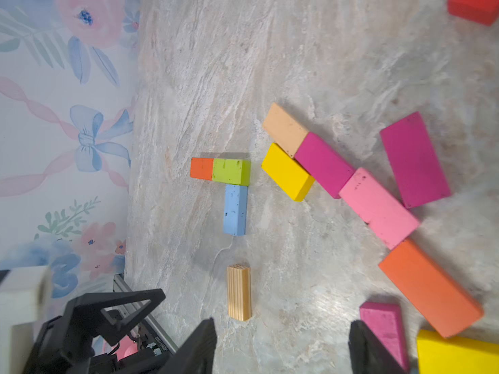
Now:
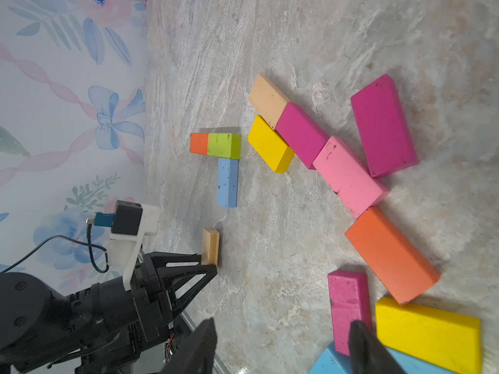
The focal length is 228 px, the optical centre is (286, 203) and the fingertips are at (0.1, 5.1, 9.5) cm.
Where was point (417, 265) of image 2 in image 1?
[462, 297]
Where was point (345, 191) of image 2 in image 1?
[377, 221]
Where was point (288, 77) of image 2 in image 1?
[305, 107]
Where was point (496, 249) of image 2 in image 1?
out of view
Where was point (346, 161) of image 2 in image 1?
[378, 192]
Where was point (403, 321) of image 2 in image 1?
[448, 355]
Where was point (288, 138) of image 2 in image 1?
[310, 167]
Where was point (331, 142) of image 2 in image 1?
[360, 173]
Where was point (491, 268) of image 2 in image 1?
out of view
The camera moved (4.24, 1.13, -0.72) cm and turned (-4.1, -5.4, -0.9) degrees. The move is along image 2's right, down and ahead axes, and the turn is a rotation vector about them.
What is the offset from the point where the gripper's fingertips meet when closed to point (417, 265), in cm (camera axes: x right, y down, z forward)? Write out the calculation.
Same point in image 1: (462, 297)
Lens distortion: small
Corrected for the turn = (462, 297) rotated by (4.1, 5.4, 0.9) degrees = (492, 288)
Parallax in x = 492 - 417 = 75 px
Pixels from centre = 492 - 286 = 206 px
Depth = (focal length * move right - pixels from centre * move ahead) / parallax = (228 * 4.24 - 206 * (-0.72)) / 75 = (966.72 - (-148.32)) / 75 = 1115.04 / 75 = 14.9 cm
Right of the camera ~ 8.7 cm
Down from the camera ~ 3.8 cm
From the fingertips = (right, down, depth) - fingertips = (8.7, 3.8, 14.9) - (0.1, 5.1, 9.5) = (8.6, -1.3, 5.4) cm
Between the fingers? no
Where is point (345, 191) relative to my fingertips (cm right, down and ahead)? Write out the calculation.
Same point in image 1: (377, 221)
Lens distortion: small
Corrected for the turn = (377, 221) rotated by (4.1, 5.4, 0.9) degrees = (402, 207)
Parallax in x = 402 - 345 = 57 px
Pixels from centre = 402 - 286 = 116 px
Depth = (focal length * move right - pixels from centre * move ahead) / parallax = (228 * 4.24 - 116 * (-0.72)) / 57 = (966.72 - (-83.52)) / 57 = 1050.24 / 57 = 18.4 cm
Right of the camera = (x - centre x) * depth / focal length = (345 - 286) * 18.4 / 228 = 4.8 cm
Down from the camera = (y - centre y) * depth / focal length = (191 - 203) * 18.4 / 228 = -1.0 cm
From the fingertips = (right, down, depth) - fingertips = (4.8, -1.0, 18.4) - (0.1, 5.1, 9.5) = (4.7, -6.1, 8.9) cm
Between the fingers? no
